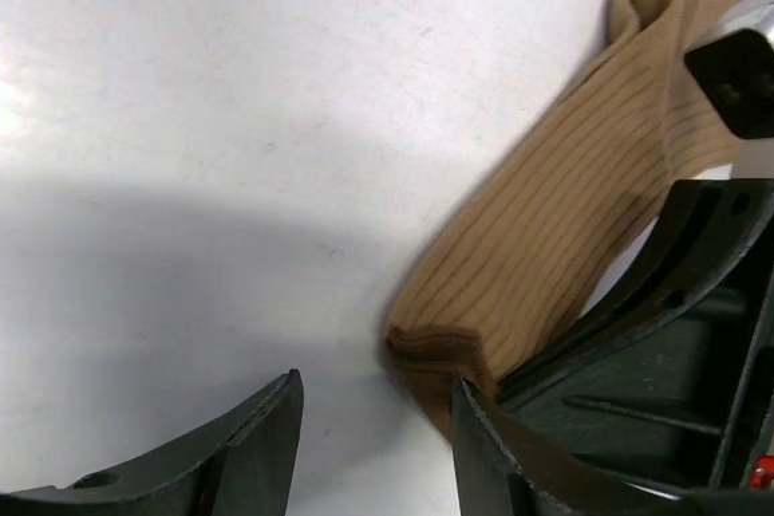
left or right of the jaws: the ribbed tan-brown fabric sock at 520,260 right
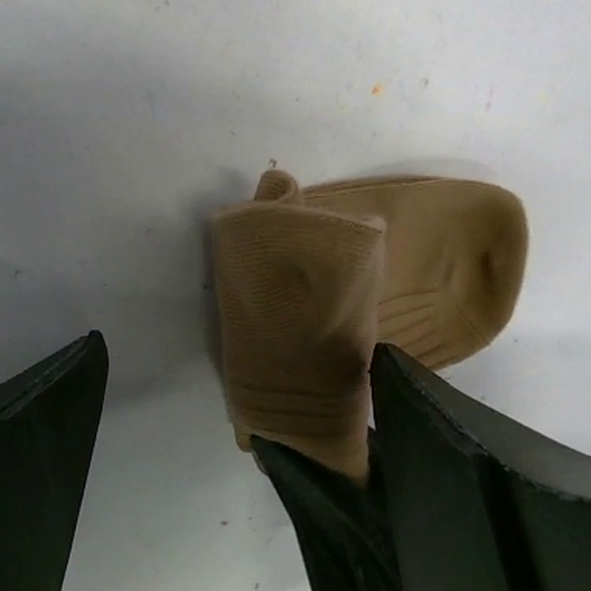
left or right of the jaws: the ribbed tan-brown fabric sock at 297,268 right
